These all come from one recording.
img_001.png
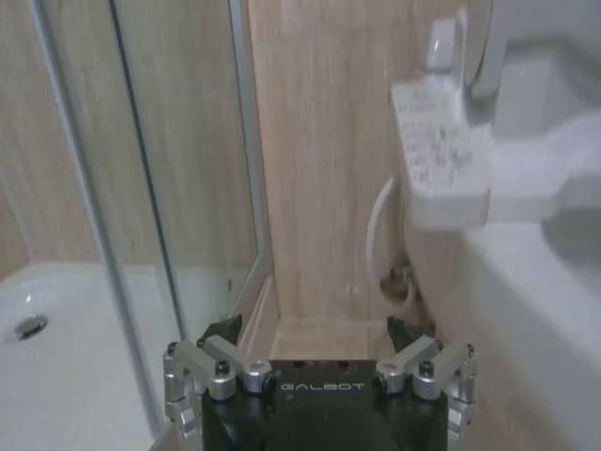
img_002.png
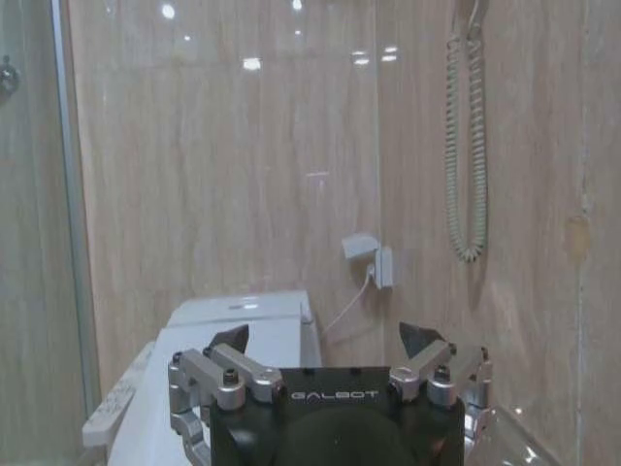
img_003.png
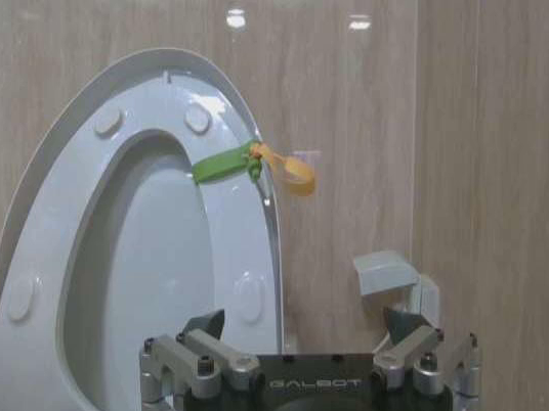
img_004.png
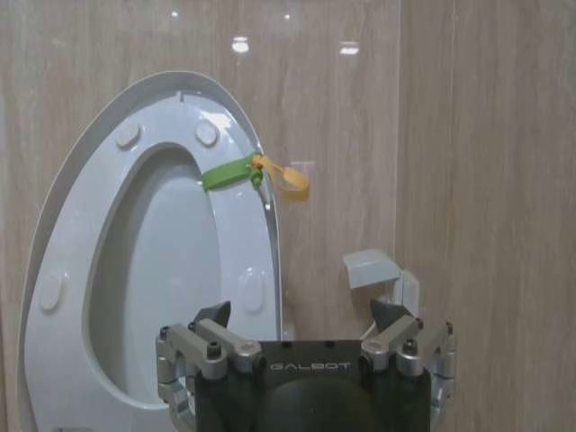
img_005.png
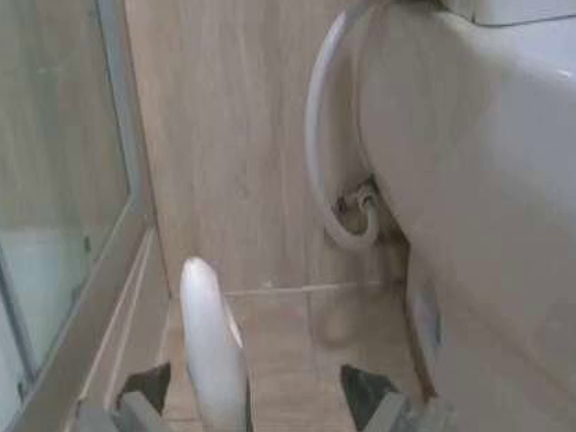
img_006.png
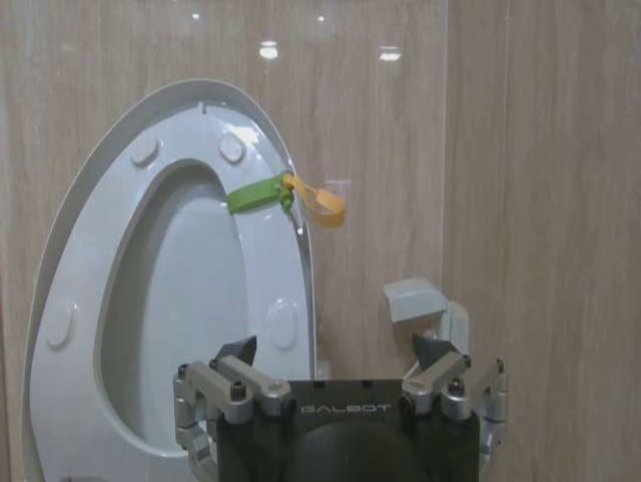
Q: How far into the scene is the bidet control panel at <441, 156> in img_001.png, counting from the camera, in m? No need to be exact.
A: ~0.30 metres.
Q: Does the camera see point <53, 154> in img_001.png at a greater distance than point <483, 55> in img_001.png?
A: Yes.
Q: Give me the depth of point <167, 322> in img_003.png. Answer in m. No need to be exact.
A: ~0.49 metres.
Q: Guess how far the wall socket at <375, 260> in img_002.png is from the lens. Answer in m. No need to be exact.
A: ~1.04 metres.
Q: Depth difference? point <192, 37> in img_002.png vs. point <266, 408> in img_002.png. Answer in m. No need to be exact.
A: ~0.97 metres.
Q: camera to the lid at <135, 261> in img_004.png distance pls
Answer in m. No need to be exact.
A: ~0.49 metres.
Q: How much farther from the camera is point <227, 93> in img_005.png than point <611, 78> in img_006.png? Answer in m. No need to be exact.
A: 0.40 metres.
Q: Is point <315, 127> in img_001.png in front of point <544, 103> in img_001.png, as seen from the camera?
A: No.
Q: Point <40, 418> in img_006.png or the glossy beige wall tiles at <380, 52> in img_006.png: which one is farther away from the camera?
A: The glossy beige wall tiles at <380, 52> in img_006.png.
